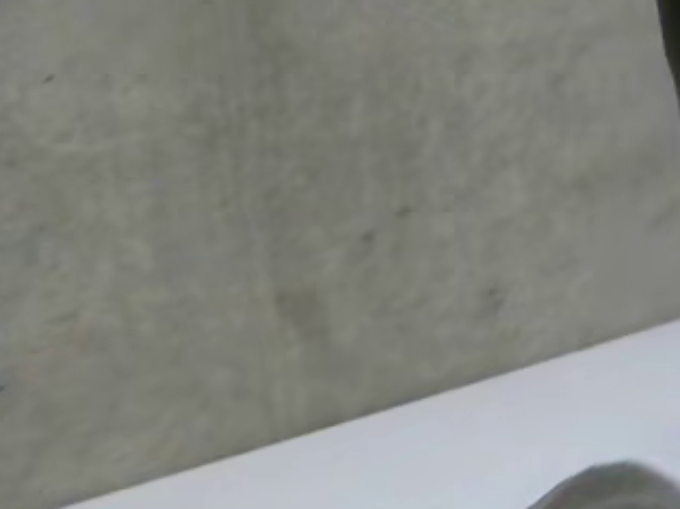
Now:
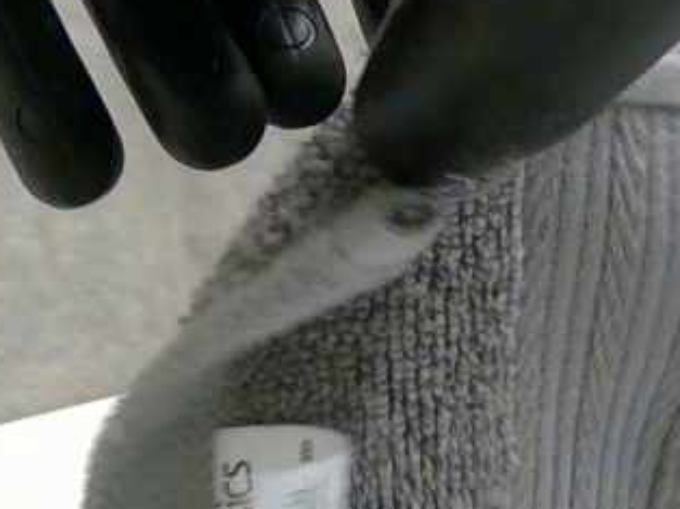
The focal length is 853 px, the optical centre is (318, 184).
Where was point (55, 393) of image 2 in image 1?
[144, 465]
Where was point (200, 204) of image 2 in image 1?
[291, 259]
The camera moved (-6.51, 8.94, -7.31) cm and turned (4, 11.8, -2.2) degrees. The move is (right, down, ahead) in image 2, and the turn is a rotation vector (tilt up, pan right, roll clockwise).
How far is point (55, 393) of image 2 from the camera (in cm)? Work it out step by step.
In image 1: (144, 465)
Lens distortion: small
With the camera's turn undone = (144, 465) rotated by (-4, -11.8, 2.2) degrees = (-71, 544)
Shift in y = 544 − 393 = 151 px
Pixels from centre = 544 − 184 = 360 px
Depth = (focal length × move down − pixels from centre × move ahead) / shift = (853 × 8.94 − 360 × (-7.31)) / 151 = (7625.82 − (-2631.6)) / 151 = 10257.42 / 151 = 67.9 cm
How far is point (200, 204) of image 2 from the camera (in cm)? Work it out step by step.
In image 1: (291, 259)
Lens distortion: small
With the camera's turn undone = (291, 259) rotated by (-4, -11.8, 2.2) degrees = (106, 318)
Shift in y = 318 − 204 = 114 px
Pixels from centre = 318 − 184 = 134 px
Depth = (focal length × move down − pixels from centre × move ahead) / shift = (853 × 8.94 − 134 × (-7.31)) / 114 = (7625.82 − (-979.54)) / 114 = 8605.36 / 114 = 75.5 cm
